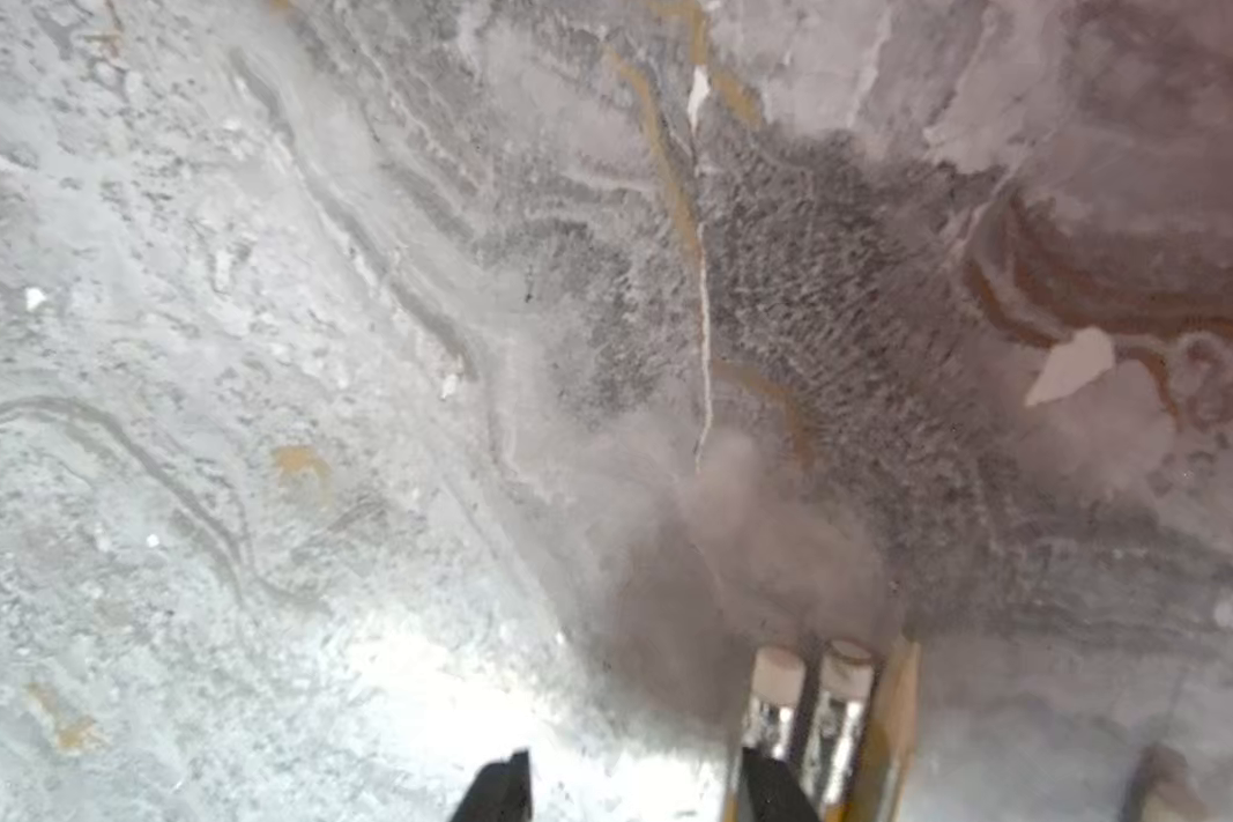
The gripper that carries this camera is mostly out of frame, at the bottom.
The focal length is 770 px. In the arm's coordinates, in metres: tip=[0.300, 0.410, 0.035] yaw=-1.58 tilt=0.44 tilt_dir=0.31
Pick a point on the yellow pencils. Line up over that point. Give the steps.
Yellow pencils: pixel (838, 731)
Spot straight below the gripper: (667, 710)
Error right in the image ~ 0.026 m
Error up in the image ~ -0.001 m
Image right, in the arm's axes = (cos(yaw), sin(yaw)) = (cos(-1.58), sin(-1.58)) = (-0.009, -1.000)
Image up, in the arm's axes = (-sin(yaw), cos(yaw)) = (1.000, -0.009)
Move = error right * image right + error up * image up = 0.026 * (-0.009, -1.000) + (-0.001) * (1.000, -0.009) = (-0.001, -0.026) m
Goal = tip + move = (0.300, 0.410) + (-0.001, -0.026) = (0.299, 0.384) m
Length of the move = sqrt((-0.001)**2 + (-0.026)**2) = 0.026 m
Lined up before the move (within 0.02 m)? 0.026 >= 0.02, so no
